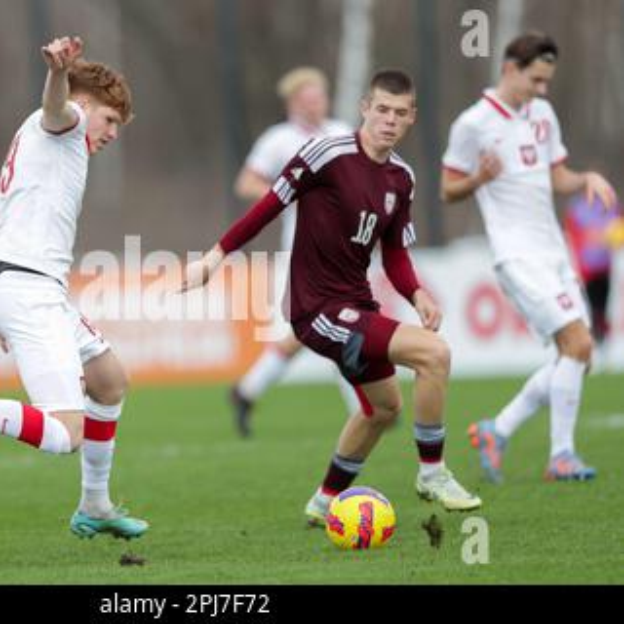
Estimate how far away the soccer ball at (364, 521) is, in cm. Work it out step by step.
Edges: (325, 517), (396, 517)
True size ≈ 30.2 cm
Apparent size = 396 − 325 = 71 px
Focal length ≈ 3790 px
Depth = focal length × true size ÷ apparent size = 3790 × 30.2 ÷ 71 = 1612.1 cm
